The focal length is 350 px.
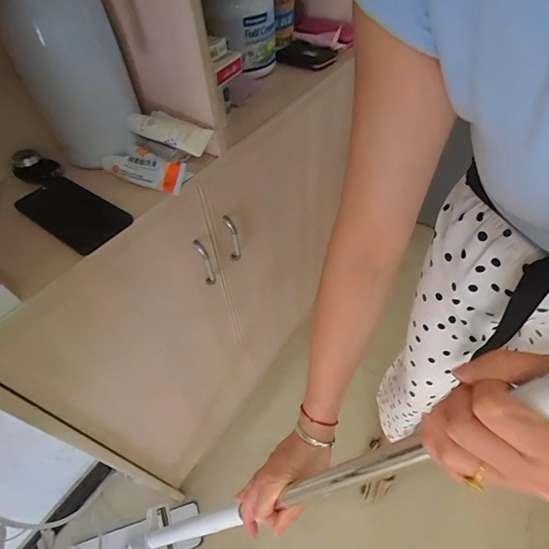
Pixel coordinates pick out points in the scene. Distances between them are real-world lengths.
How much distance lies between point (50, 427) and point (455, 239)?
0.609 m

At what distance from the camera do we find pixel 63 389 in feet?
1.589

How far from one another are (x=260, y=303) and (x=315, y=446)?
61.5cm

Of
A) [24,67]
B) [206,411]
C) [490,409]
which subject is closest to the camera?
[490,409]

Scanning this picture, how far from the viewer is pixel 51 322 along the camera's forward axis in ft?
1.385

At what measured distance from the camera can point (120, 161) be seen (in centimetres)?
49.8

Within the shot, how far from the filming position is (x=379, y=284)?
35.7 cm

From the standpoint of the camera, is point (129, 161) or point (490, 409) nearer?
point (490, 409)

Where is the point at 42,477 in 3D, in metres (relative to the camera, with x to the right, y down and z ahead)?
(-0.576, 0.504, 0.858)

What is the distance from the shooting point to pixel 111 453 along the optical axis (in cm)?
63.0

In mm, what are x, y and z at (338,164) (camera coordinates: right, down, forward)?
(179, -307, 965)

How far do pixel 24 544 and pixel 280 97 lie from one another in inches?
39.04

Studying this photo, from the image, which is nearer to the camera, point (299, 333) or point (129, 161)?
point (129, 161)

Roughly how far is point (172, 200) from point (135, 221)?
0.209 ft

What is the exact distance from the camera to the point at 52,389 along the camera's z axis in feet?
1.527

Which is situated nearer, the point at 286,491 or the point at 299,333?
the point at 286,491

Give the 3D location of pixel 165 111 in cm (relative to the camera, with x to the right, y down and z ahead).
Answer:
(-17.0, -25.4, 53.7)

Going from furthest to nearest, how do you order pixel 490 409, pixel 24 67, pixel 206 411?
pixel 206 411, pixel 24 67, pixel 490 409

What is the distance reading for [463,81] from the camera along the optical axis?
21.4 cm

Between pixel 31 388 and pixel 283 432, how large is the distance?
0.858m

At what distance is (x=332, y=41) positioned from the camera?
2.543ft

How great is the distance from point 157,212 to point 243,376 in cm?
72.0

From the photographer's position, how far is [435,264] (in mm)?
525
